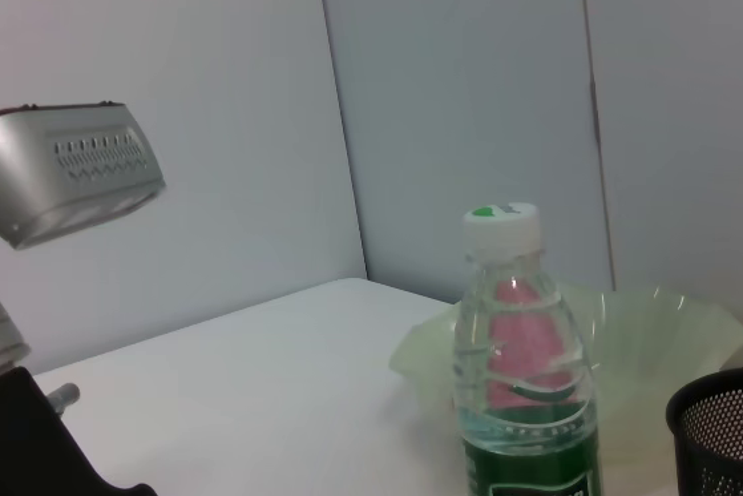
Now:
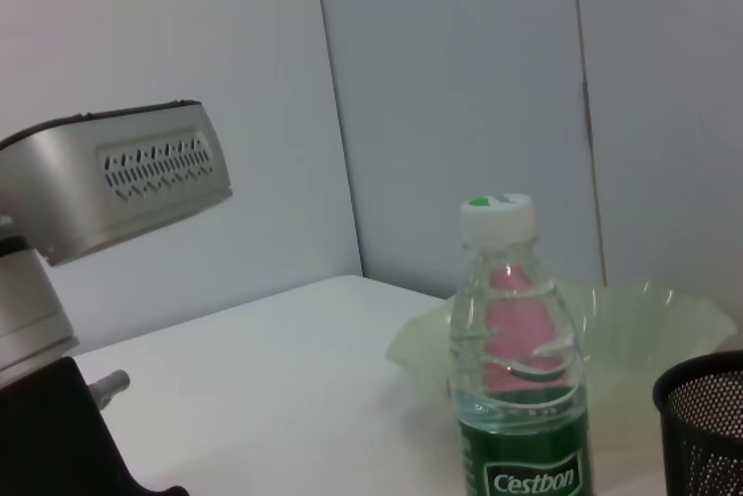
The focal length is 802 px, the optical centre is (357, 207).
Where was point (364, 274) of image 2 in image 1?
[368, 277]
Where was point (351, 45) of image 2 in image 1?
[353, 45]
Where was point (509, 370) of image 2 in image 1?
[514, 388]
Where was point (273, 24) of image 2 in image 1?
[274, 24]
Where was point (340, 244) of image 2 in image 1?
[344, 246]
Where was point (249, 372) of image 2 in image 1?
[250, 381]
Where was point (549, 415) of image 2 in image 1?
[558, 435]
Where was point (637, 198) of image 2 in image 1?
[646, 202]
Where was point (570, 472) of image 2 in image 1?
[580, 494]
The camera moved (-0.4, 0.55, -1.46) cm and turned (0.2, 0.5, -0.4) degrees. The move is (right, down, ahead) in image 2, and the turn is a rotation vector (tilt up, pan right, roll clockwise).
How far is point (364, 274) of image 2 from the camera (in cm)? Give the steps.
Same point in image 1: (368, 277)
Lens distortion: small
Corrected for the turn = (368, 277) rotated by (-0.2, -0.5, 0.4) degrees = (361, 280)
Disparity in y = 280 - 274 = 6 px, too small to triangulate
Estimated depth ≈ 102.8 cm
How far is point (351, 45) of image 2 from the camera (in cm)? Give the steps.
Same point in image 1: (353, 45)
Lens distortion: small
Corrected for the turn = (353, 45) rotated by (-0.2, -0.5, 0.4) degrees = (347, 48)
Disparity in x = 347 - 351 = -4 px, too small to triangulate
Estimated depth ≈ 91.4 cm
